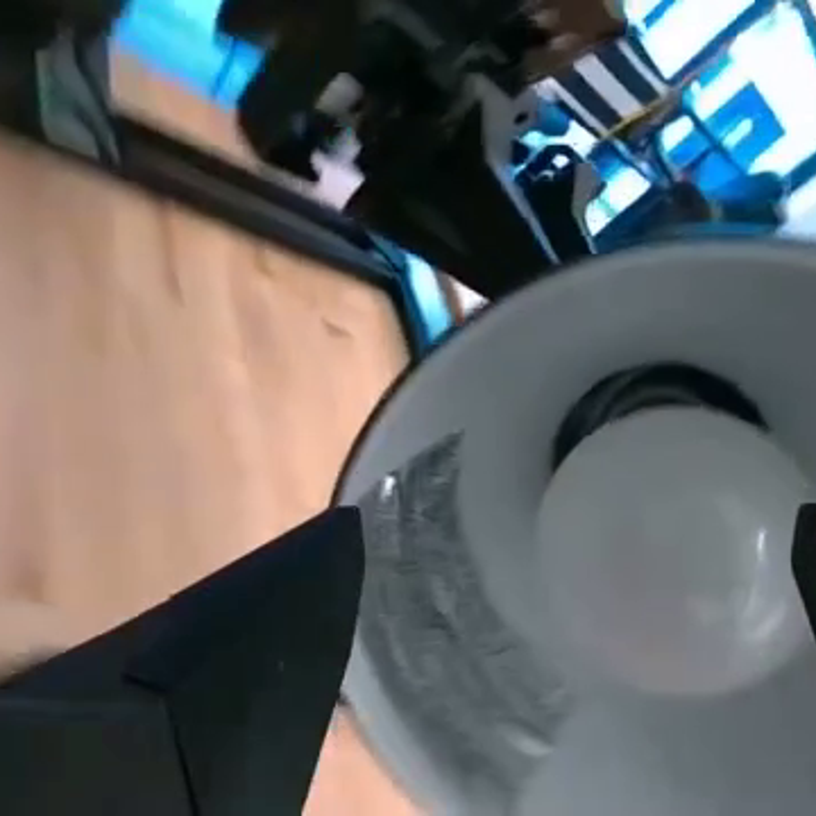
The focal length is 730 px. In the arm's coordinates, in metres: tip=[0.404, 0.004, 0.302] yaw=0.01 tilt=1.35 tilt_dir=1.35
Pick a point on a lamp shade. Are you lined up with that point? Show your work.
Lamp shade: at (588, 676)
Going straight down, the gripper lands: left of the picture
Offset right in the picture ≈ 0.059 m
Offset up in the picture ≈ 0.022 m
Picture right, in the arm's axes = (cos(yaw), sin(yaw)) = (cos(0.01), sin(0.01)) = (1.000, 0.010)
Picture up, in the arm's axes = (-sin(yaw), cos(yaw)) = (-0.010, 1.000)
Move = offset right * picture right + offset up * picture up = 0.059 * (1.000, 0.010) + 0.022 * (-0.010, 1.000) = (0.059, 0.023) m
Goal = tip + move = (0.404, 0.004) + (0.059, 0.023) = (0.463, 0.027) m
Length of the move = sqrt(0.059^2 + 0.023^2) = 0.063 m
Lined up (within 0.02 m)? 0.063 >= 0.02, so no
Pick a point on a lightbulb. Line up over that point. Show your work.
Lightbulb: at (669, 554)
Going straight down, the gripper lands: left of the picture
Offset right in the picture ≈ 0.054 m
Offset up in the picture ≈ 0.038 m
Picture right, in the arm's axes = (cos(yaw), sin(yaw)) = (cos(0.01), sin(0.01)) = (1.000, 0.010)
Picture up, in the arm's axes = (-sin(yaw), cos(yaw)) = (-0.010, 1.000)
Move = offset right * picture right + offset up * picture up = 0.054 * (1.000, 0.010) + 0.038 * (-0.010, 1.000) = (0.054, 0.039) m
Goal = tip + move = (0.404, 0.004) + (0.054, 0.039) = (0.458, 0.043) m
Length of the move = sqrt(0.054^2 + 0.039^2) = 0.067 m
Lined up before the move (within 0.02 m)? 0.067 >= 0.02, so no
